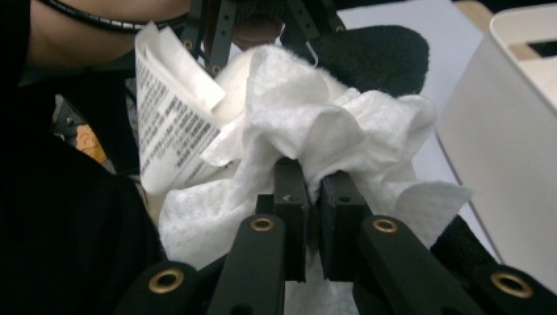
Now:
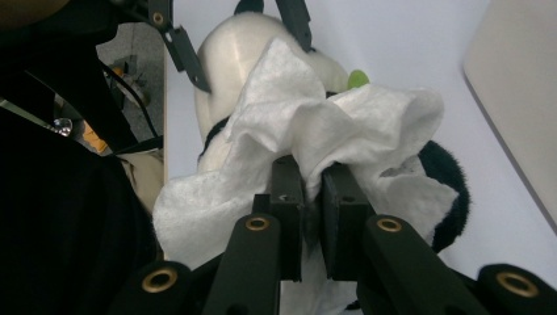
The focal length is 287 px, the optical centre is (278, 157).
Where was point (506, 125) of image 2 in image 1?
[468, 178]
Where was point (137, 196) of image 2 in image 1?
[149, 215]
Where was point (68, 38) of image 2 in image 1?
[107, 71]
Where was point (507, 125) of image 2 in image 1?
[468, 178]
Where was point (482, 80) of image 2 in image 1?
[451, 142]
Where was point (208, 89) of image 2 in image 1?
moved
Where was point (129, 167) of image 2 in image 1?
[141, 188]
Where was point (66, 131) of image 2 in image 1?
hidden
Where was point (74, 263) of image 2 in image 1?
[93, 271]
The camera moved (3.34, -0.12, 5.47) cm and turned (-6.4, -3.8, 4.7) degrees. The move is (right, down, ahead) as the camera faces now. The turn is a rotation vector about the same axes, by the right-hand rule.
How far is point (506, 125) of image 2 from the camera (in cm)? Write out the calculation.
Match in image 1: (468, 178)
Lens distortion: small
With the camera's turn undone = (468, 178) rotated by (6.4, 3.8, -4.7) degrees = (497, 129)
Shift in x = 497 − 506 = -9 px, too small to triangulate
Depth ≈ 23.9 cm
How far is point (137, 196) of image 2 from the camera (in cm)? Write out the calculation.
Match in image 1: (149, 215)
Lens distortion: small
With the camera's turn undone = (149, 215) rotated by (6.4, 3.8, -4.7) degrees = (177, 190)
Shift in x = 177 − 137 = 40 px
Pixels from centre = 177 − 278 = -101 px
Depth = (focal length × move right − pixels from centre × move ahead) / shift = (287 × 3.34 − (-101) × 5.47) / 40 = (958.58 − (-552.47)) / 40 = 1511.05 / 40 = 37.8 cm
